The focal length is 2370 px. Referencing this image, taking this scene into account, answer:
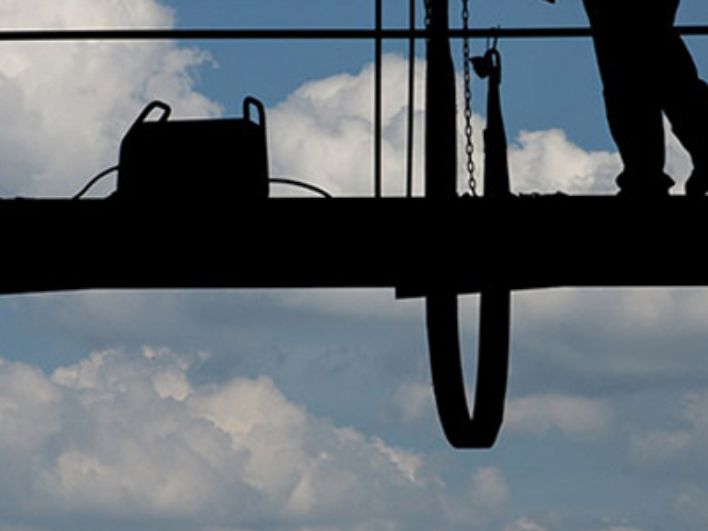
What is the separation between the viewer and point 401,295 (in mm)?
8757

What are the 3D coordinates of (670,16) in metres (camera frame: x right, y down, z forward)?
(1.13, -0.89, 8.52)

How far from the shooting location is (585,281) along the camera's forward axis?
8491mm

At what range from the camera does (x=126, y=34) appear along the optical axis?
999 cm

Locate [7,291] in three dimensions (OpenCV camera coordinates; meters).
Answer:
(-1.31, 0.10, 9.00)

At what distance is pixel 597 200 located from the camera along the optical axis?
8399 mm

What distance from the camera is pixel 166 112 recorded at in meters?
9.07

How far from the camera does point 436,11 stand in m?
8.99

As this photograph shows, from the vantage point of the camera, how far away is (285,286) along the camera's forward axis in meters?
8.81

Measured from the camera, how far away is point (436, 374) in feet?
28.9

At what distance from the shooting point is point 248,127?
29.2ft
